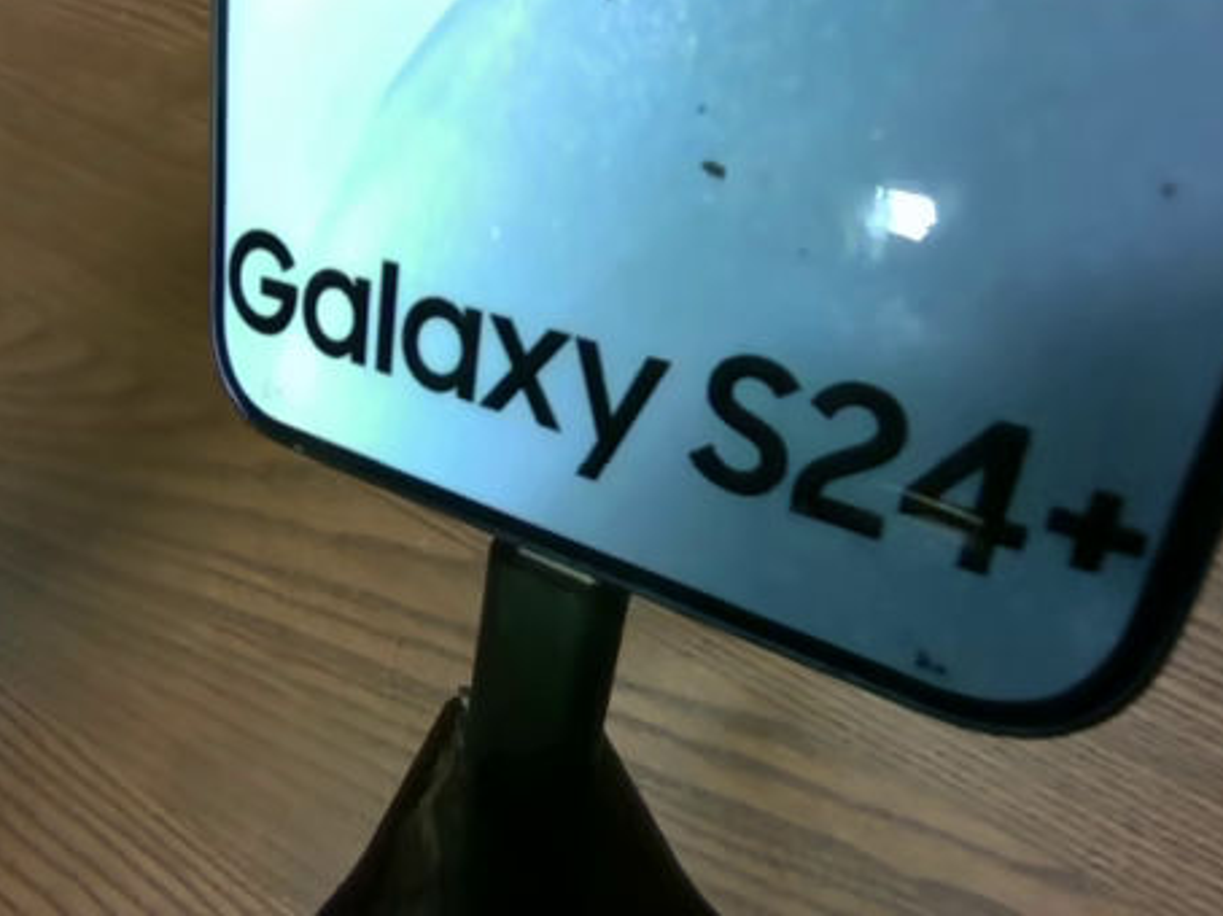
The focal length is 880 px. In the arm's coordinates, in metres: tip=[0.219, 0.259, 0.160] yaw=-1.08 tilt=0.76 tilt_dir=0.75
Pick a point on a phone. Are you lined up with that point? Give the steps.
Phone: pixel (777, 259)
Spot straight below the gripper: (687, 717)
Offset right in the picture ≈ 0.026 m
Offset up in the picture ≈ 0.030 m
Picture right, in the arm's axes = (cos(yaw), sin(yaw)) = (cos(-1.08), sin(-1.08)) = (0.471, -0.882)
Picture up, in the arm's axes = (-sin(yaw), cos(yaw)) = (0.882, 0.471)
Move = offset right · picture right + offset up · picture up = 0.026 · (0.471, -0.882) + 0.030 · (0.882, 0.471) = (0.039, -0.009) m
Goal = tip + move = (0.219, 0.259) + (0.039, -0.009) = (0.258, 0.250) m
Distance to move = √(0.039² + (-0.009)²) = 0.040 m
Lined up (within 0.02 m)? 0.040 ≥ 0.02, so no
